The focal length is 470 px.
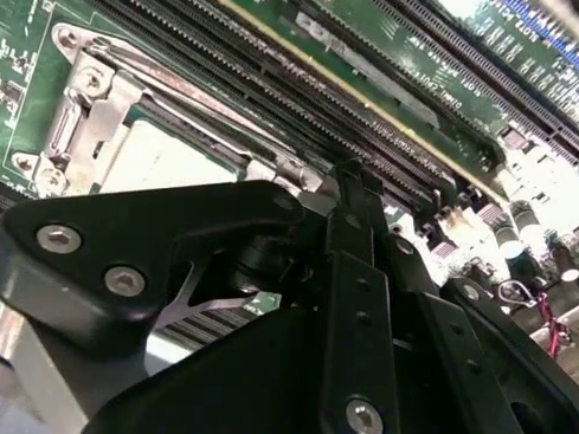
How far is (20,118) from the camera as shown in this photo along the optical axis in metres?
0.17

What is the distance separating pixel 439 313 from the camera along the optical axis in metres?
0.09

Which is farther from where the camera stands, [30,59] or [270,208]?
[30,59]

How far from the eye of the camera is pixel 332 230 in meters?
0.11

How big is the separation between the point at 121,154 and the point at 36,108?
0.03m

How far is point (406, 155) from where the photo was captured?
5.95 inches

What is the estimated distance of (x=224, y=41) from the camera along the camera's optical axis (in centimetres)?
13.7

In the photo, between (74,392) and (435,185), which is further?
(435,185)

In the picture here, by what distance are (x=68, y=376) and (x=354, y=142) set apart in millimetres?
109

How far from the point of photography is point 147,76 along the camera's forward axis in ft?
0.48

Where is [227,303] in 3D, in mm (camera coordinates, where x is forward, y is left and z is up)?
(110, 14, -20)

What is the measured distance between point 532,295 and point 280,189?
104mm

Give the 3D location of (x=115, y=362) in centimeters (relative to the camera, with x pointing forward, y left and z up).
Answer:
(7.4, 2.7, -2.3)

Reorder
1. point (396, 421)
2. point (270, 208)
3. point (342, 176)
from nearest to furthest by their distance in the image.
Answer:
point (396, 421) → point (270, 208) → point (342, 176)

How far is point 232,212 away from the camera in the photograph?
0.10 meters

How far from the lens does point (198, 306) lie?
0.344ft

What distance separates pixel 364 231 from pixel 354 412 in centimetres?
6.0

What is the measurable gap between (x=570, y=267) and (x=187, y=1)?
15.3 centimetres

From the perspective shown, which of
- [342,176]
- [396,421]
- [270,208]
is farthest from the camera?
[342,176]

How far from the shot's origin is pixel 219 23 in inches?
5.27

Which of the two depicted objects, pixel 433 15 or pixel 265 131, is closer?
pixel 433 15

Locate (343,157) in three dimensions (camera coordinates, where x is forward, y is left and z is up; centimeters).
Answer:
(15.6, -1.8, 2.0)

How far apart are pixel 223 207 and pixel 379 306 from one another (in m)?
0.04
